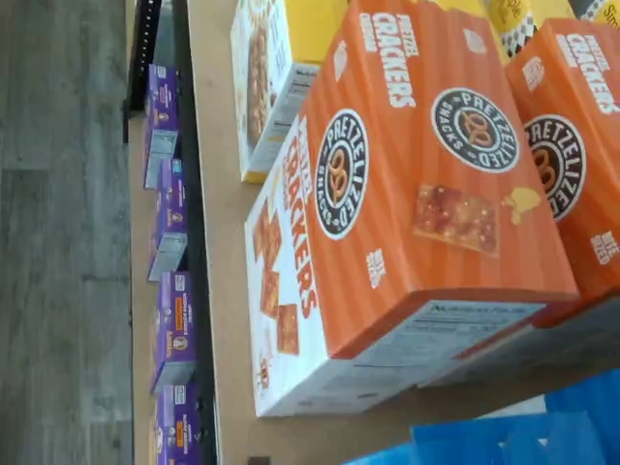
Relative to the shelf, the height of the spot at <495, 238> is 214mm.
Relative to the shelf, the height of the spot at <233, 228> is 0mm.
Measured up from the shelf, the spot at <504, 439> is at 221mm.
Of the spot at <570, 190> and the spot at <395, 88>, the spot at <395, 88> is higher.
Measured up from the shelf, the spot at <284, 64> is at 122mm.
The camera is 371mm above the shelf.
